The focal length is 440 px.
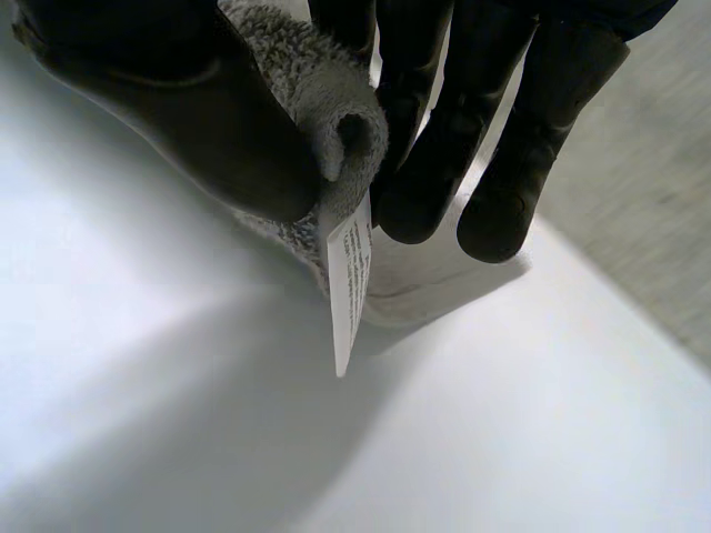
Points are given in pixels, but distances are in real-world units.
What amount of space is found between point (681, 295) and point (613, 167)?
164 mm

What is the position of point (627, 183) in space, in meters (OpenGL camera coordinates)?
(0.310, 0.089, -0.488)

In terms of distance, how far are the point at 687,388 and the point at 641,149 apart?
0.25 metres

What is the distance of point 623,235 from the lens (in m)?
0.51

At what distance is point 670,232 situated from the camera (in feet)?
1.57

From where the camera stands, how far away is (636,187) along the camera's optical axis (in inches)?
19.05

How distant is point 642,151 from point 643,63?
89 mm

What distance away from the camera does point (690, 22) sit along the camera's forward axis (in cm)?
42.1

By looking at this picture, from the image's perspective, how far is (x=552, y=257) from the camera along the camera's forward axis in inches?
19.06

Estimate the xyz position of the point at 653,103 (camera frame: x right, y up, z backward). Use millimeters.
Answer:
(317, 167, -454)

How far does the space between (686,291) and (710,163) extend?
14.0cm

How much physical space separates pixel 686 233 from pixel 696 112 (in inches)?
4.94

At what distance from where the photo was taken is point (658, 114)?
1.491ft

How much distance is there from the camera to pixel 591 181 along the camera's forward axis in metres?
0.51

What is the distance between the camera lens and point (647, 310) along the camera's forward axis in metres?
0.51

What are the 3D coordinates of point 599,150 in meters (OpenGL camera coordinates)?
(0.282, 0.128, -0.494)

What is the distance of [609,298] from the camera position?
18.85 inches

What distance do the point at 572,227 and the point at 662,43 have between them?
0.21 meters
